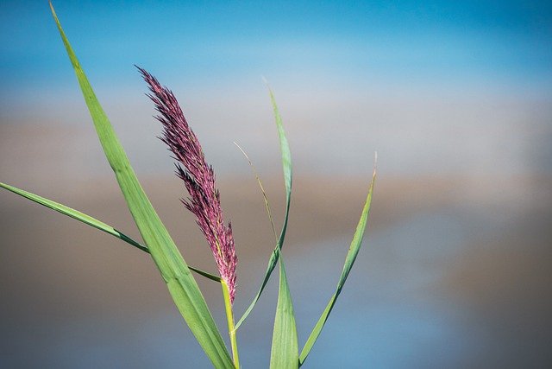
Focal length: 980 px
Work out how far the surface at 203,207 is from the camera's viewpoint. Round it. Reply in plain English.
The estimated depth of the surface at 203,207 from the camera is 38 inches.

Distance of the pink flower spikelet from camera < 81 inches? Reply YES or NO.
YES

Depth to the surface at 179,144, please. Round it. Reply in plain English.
Seen from the camera, the surface at 179,144 lies at a depth of 38 inches.

